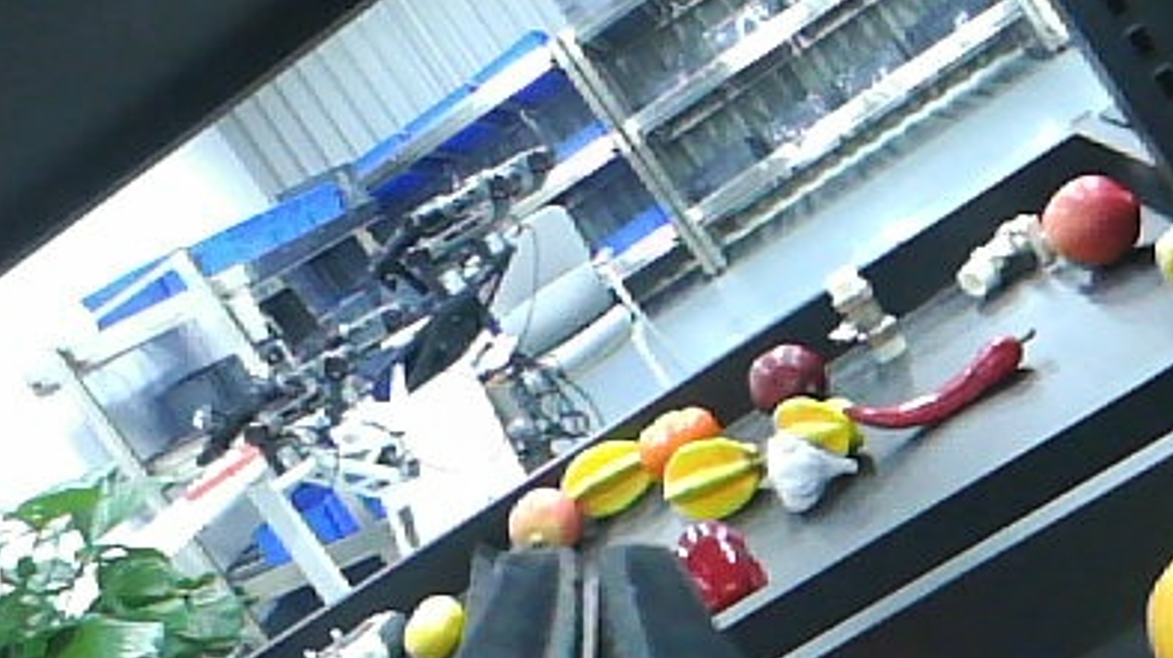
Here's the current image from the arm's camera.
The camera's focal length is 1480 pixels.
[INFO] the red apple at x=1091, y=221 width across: 0.08m.
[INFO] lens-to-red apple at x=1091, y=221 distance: 1.28m.
